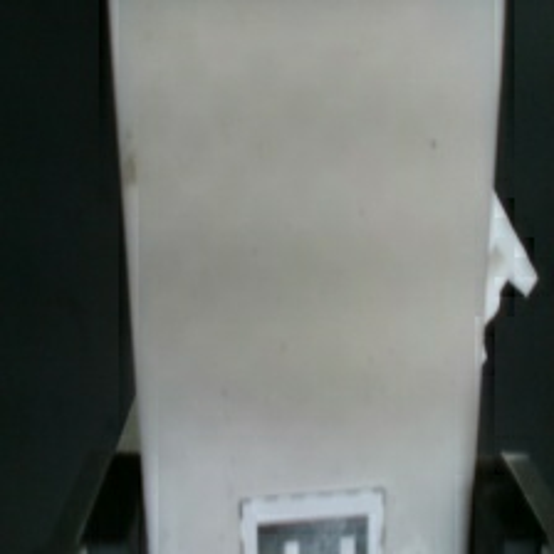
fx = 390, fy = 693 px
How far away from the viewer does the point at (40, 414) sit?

24.6 centimeters

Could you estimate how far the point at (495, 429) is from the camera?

26.4 centimeters

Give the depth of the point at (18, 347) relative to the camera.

23.8 centimeters

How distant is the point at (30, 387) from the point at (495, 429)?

30.1 centimeters

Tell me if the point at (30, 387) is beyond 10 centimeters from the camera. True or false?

true

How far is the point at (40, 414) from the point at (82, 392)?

2.8 centimeters

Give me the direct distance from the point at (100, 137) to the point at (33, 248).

5.6 centimeters

